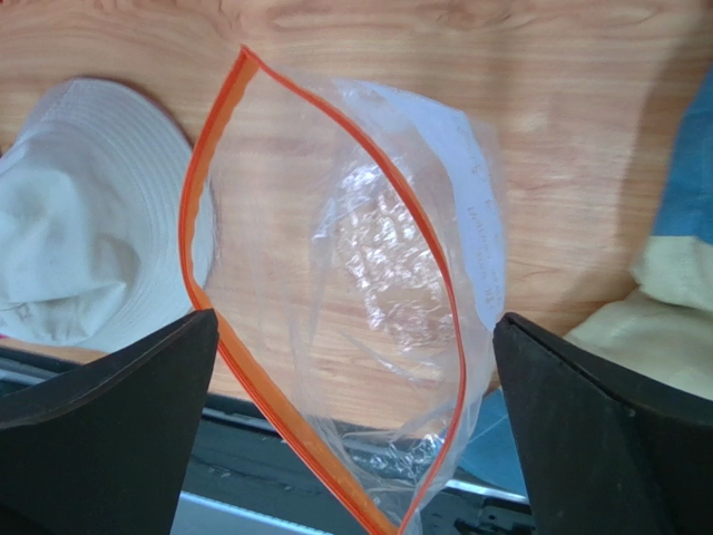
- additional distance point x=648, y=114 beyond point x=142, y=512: 20.9 centimeters
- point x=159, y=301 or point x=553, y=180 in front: point x=553, y=180
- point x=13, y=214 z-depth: 35.0 centimeters
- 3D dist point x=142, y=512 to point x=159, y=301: 39.0 centimeters
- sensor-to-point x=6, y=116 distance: 45.7 centimeters
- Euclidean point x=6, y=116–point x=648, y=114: 55.0 centimeters
